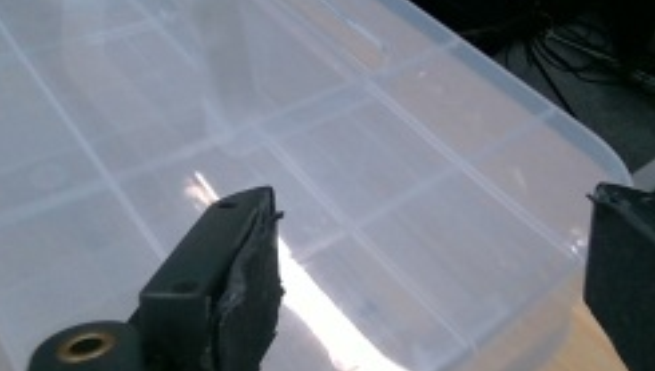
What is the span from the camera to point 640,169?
142.1 cm

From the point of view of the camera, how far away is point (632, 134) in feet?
5.00

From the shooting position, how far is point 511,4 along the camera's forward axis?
164.8 centimetres

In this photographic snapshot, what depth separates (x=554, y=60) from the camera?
1.74 meters

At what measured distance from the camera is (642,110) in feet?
5.25

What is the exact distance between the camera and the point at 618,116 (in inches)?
62.04

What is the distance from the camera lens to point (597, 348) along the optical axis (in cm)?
33.0
